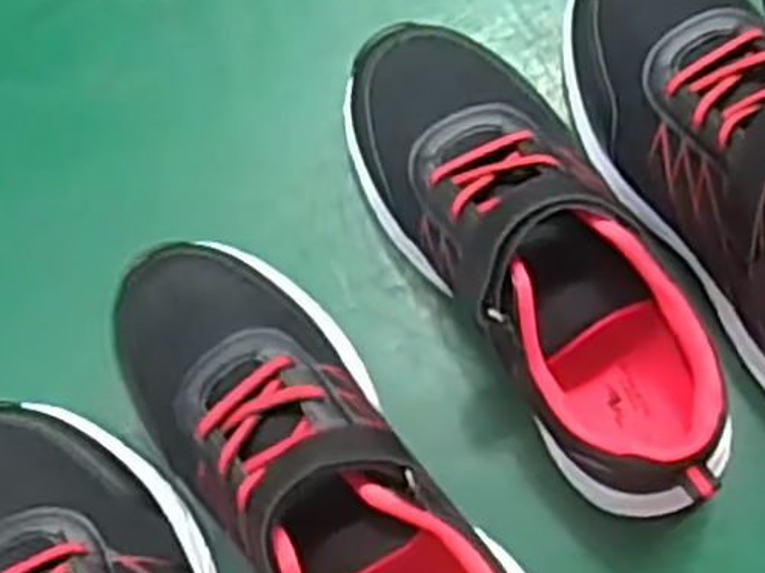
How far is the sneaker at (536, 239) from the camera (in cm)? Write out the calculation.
Edges: (372, 36), (709, 499)
Real span across the view ≈ 24.1 cm
Span in pixels = √((709 - 372)² + (499 - 36)²) = 573 px
Focal length ≈ 1060 px
Distance from the camera = focal length · real span / span in pixels = 1060 · 24.1 / 573 = 44.6 cm
